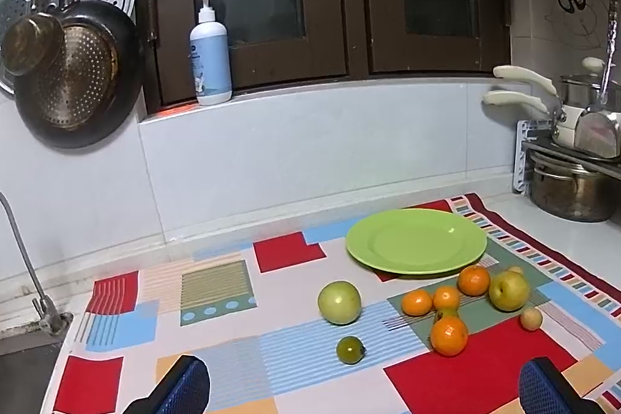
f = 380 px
Input: Is it accurate to tell a viewer of this photo that the orange seen at (475, 279) sits on the left side of the larger green fruit seen at (338, 301)?
Output: no
Input: Suppose the orange seen at (475, 279) and a cup placed at the exact middle of the image trade positions. Which way does the cup travel, right or left?
Output: right
Input: If a pan meant to centre the small yellow fruit seen at (529, 318) went the wrong way, which edge of the view would the small yellow fruit seen at (529, 318) drift toward, right or left?
Output: right
Input: In a left-right flipped copy of this picture, which side would the larger green fruit seen at (338, 301) be on relative to the small yellow fruit seen at (529, 318), right or left?
Output: right
